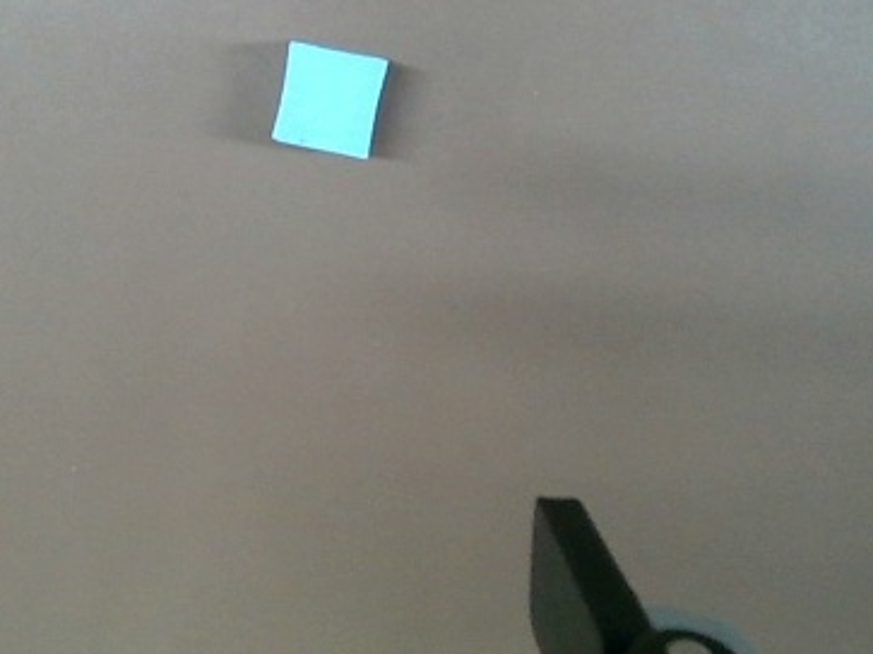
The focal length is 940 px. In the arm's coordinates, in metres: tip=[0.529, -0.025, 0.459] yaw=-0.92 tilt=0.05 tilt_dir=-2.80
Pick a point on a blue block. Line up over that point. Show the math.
Blue block: pixel (328, 104)
Spot straight below the gripper: (313, 196)
Offset right in the picture ≈ 0.011 m
Offset up in the picture ≈ 0.063 m
Picture right, in the arm's axes = (cos(yaw), sin(yaw)) = (cos(-0.92), sin(-0.92)) = (0.606, -0.796)
Picture up, in the arm's axes = (-sin(yaw), cos(yaw)) = (0.796, 0.606)
Move = offset right × picture right + offset up × picture up = 0.011 × (0.606, -0.796) + 0.063 × (0.796, 0.606) = (0.057, 0.029) m
Goal = tip + move = (0.529, -0.025) + (0.057, 0.029) = (0.586, 0.004) m
Distance to move = √(0.057² + 0.029²) = 0.064 m
Lined up to begin with (within 0.02 m)? 0.064 ≥ 0.02, so no
